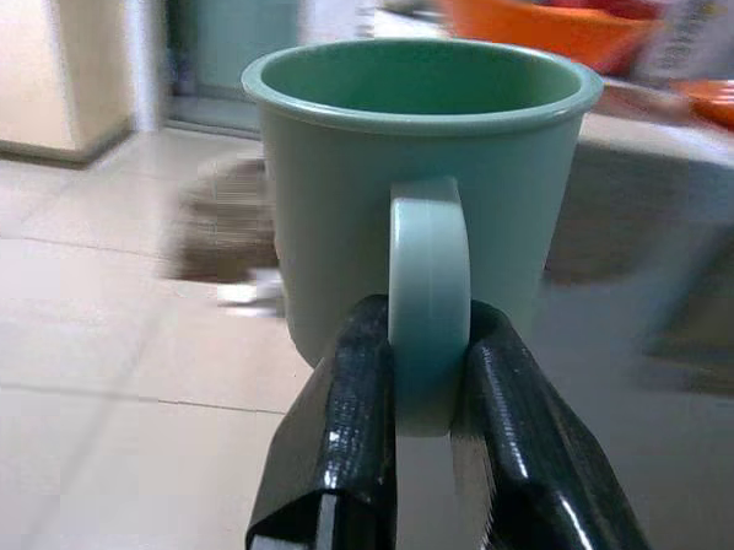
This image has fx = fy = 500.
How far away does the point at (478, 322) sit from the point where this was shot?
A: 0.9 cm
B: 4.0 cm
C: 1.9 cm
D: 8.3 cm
D: 8.3 cm
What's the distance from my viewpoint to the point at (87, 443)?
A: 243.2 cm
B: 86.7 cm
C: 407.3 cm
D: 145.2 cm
B: 86.7 cm
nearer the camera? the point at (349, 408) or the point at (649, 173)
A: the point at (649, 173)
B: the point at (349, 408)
B: the point at (349, 408)
